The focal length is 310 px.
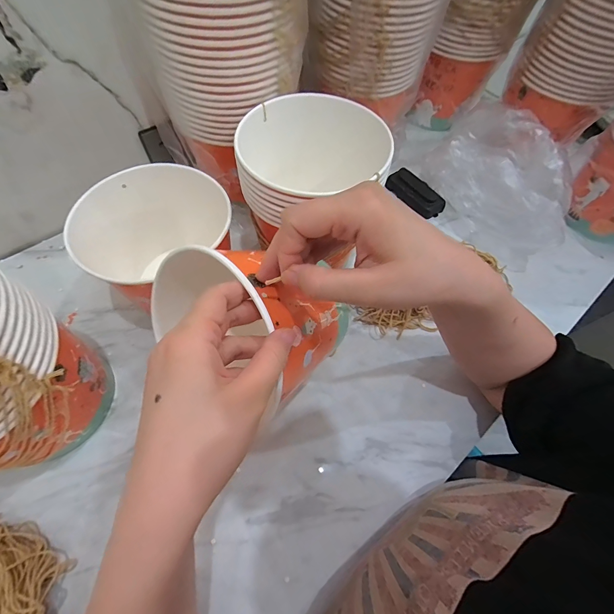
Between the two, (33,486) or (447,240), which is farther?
(33,486)

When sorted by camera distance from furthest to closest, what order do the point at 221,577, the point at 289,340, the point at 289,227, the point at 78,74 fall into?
1. the point at 78,74
2. the point at 221,577
3. the point at 289,340
4. the point at 289,227

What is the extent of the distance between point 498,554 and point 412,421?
0.16 meters

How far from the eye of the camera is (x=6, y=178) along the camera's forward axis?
1.290 ft

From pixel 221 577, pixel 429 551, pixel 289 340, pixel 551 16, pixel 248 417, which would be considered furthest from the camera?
pixel 551 16

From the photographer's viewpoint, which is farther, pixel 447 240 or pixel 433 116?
pixel 433 116

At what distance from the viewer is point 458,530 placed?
0.811 ft

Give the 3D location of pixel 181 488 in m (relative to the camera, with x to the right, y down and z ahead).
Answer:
(-0.057, 0.082, 0.141)

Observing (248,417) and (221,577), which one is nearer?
(248,417)

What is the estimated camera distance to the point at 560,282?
1.560 ft

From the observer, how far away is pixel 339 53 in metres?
0.42

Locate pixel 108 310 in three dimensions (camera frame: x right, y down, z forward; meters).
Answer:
(-0.270, 0.005, 0.422)

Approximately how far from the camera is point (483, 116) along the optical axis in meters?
0.48

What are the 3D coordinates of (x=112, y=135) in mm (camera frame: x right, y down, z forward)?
(-270, -239, 432)

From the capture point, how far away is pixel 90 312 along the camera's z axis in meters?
0.42

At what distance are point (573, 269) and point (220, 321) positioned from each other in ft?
1.84

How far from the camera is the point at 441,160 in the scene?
1.609 feet

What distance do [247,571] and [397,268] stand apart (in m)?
0.33

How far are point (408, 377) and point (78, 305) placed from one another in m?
0.45

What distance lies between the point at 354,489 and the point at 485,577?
0.15 meters

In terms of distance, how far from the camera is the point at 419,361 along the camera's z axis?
408 mm

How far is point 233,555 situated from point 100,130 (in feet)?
1.77

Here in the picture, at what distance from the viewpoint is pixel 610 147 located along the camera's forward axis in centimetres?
44.5
